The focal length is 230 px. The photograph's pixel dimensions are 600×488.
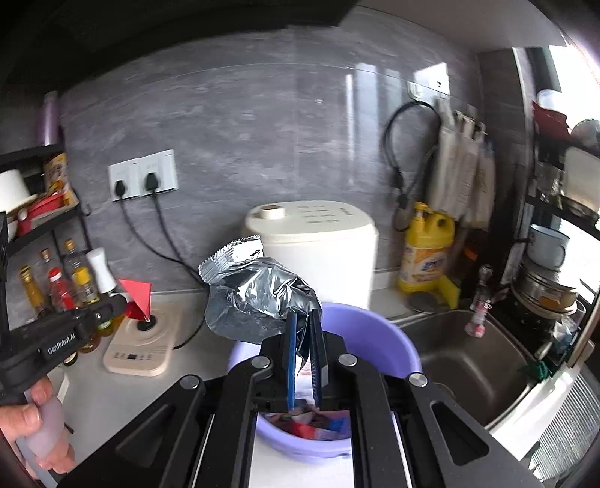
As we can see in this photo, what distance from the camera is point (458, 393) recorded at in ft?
1.377

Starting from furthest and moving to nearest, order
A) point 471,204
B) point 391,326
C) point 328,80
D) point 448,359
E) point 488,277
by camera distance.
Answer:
1. point 448,359
2. point 471,204
3. point 488,277
4. point 328,80
5. point 391,326

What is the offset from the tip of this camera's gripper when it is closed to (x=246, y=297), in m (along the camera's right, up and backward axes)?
(-0.028, 0.016, 0.014)

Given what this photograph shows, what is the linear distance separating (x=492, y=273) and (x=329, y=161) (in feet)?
1.771

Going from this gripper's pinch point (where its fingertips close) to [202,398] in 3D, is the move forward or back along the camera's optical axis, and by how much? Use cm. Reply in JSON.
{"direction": "back", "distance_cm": 6.9}

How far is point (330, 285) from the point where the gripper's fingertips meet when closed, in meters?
0.183

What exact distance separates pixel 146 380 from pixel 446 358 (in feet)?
2.460

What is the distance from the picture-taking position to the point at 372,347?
0.274 metres

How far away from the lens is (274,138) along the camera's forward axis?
0.424 metres

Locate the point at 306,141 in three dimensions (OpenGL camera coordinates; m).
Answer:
(0.014, 0.240, -0.437)

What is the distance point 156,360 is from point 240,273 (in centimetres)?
38.1

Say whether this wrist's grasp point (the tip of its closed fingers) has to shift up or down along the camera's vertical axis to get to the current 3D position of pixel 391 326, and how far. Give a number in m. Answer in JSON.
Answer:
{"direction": "down", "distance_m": 0.046}

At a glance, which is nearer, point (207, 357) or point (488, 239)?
point (207, 357)

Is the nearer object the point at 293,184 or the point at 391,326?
the point at 391,326

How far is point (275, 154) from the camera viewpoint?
438 millimetres

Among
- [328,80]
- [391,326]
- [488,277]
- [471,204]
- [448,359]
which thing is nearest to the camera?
[391,326]

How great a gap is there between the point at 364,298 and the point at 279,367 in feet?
0.953

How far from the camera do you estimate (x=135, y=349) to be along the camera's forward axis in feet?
1.189

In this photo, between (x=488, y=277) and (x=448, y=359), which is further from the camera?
(x=448, y=359)

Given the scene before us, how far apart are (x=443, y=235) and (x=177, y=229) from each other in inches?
25.20

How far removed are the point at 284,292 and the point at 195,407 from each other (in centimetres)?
7.9

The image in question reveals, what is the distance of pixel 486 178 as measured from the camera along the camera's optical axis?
1.435ft

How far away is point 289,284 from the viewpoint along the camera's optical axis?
0.414 ft

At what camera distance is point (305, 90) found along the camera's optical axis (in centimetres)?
38.7

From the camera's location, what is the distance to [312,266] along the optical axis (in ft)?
0.959

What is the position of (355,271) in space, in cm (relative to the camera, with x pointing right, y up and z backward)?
(7.7, -1.9, -31.2)

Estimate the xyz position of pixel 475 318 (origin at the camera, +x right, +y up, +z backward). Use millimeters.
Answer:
(382, -132, -382)
